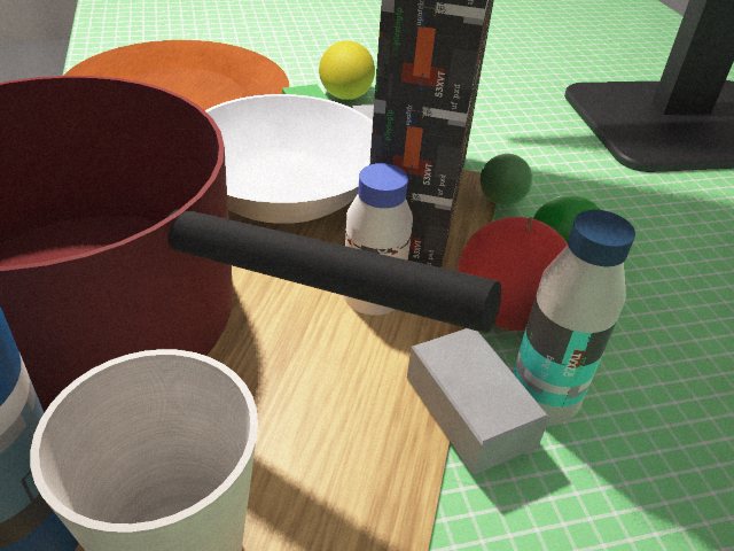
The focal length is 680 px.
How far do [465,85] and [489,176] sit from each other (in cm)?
16.6

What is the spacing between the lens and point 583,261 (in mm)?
340

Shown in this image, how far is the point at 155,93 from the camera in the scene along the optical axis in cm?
44.8

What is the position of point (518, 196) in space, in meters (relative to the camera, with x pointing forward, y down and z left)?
(0.550, -0.063, -0.123)

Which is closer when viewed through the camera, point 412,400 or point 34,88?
point 412,400

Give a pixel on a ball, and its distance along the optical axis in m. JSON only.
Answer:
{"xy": [506, 179], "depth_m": 0.541}

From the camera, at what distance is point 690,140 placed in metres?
0.661

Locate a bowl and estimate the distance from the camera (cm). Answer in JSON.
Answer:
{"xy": [291, 155], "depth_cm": 59.5}

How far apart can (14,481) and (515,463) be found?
251mm

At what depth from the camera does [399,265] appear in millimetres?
288

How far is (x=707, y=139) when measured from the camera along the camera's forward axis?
26.17 inches

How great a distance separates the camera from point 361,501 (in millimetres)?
357

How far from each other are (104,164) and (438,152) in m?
0.245

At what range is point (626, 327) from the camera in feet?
1.547

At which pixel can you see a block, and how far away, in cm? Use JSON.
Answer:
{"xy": [476, 400], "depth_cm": 37.4}

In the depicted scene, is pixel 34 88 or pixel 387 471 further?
pixel 34 88

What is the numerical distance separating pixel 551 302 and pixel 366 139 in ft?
0.869

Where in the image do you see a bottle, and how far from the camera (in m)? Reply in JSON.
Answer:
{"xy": [575, 313], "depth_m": 0.349}

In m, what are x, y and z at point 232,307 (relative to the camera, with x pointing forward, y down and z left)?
(0.460, 0.021, 0.091)

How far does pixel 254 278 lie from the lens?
483 millimetres
